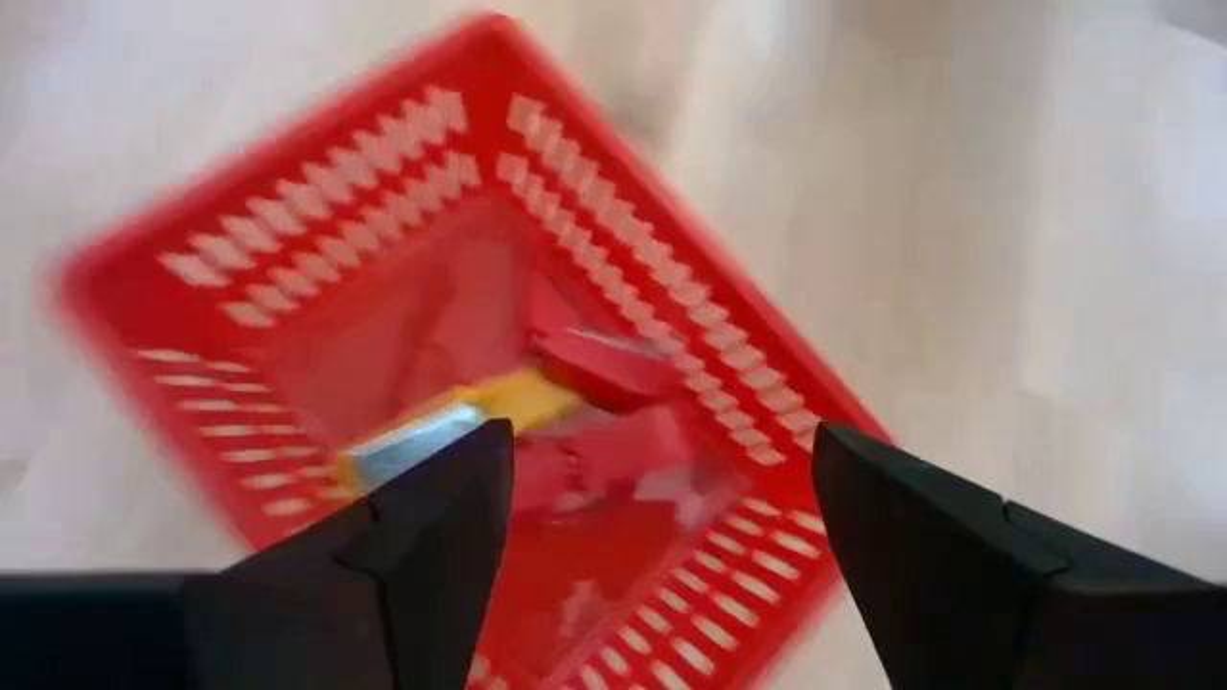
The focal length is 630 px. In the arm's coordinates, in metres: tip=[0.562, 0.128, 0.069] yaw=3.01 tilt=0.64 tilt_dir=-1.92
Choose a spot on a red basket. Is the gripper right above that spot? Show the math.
Red basket: at (244, 303)
Spot straight below the gripper: (607, 475)
Offset right in the image ≈ -0.097 m
Offset up in the image ≈ 0.041 m
Image right, in the arm's axes = (cos(yaw), sin(yaw)) = (cos(3.01), sin(3.01)) = (-0.991, 0.131)
Image up, in the arm's axes = (-sin(yaw), cos(yaw)) = (-0.131, -0.991)
Move = offset right · image right + offset up · image up = -0.097 · (-0.991, 0.131) + 0.041 · (-0.131, -0.991) = (0.091, -0.053) m
Target = tip + move = (0.562, 0.128) + (0.091, -0.053) = (0.653, 0.075) m
Length of the move = √(0.091² + (-0.053)²) = 0.105 m
Lined up (within 0.02 m)? 0.105 ≥ 0.02, so no
